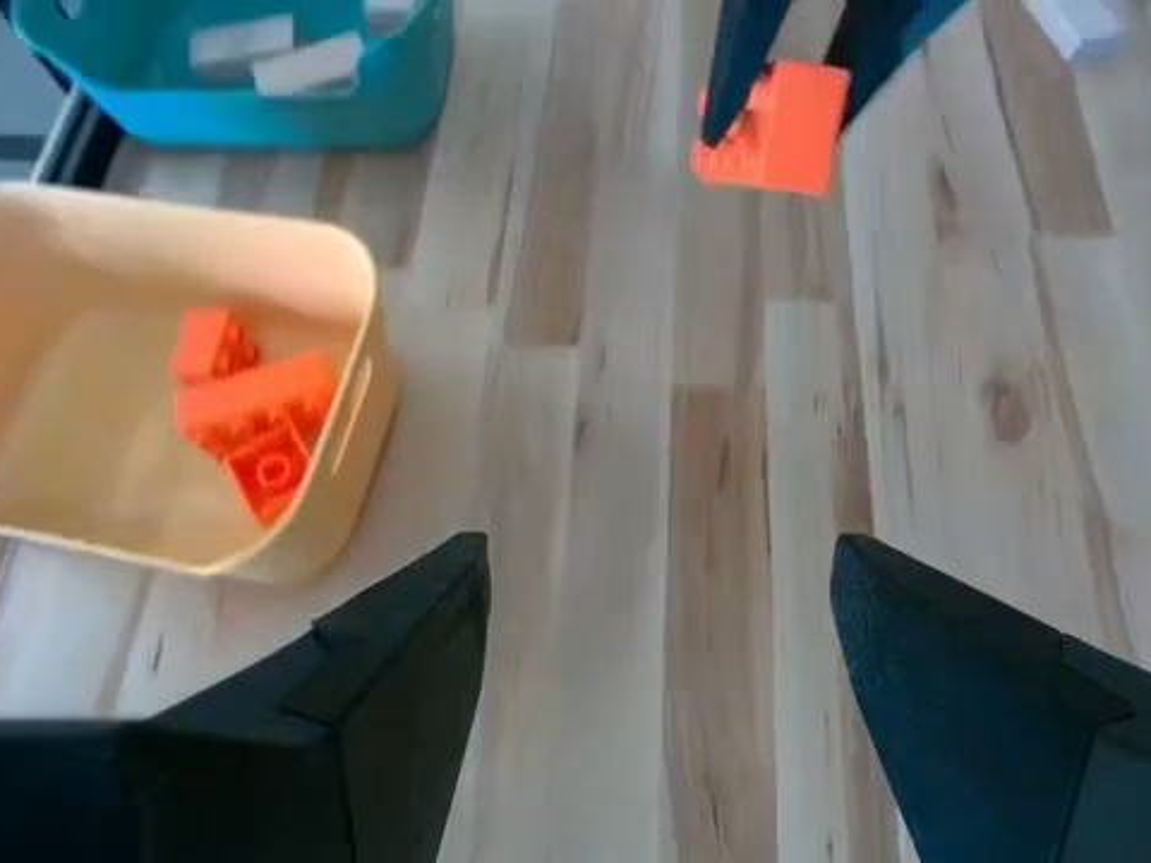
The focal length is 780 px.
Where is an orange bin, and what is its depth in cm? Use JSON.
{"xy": [118, 382], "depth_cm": 37.2}
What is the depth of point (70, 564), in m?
0.339
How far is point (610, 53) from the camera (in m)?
0.455
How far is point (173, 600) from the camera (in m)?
0.331
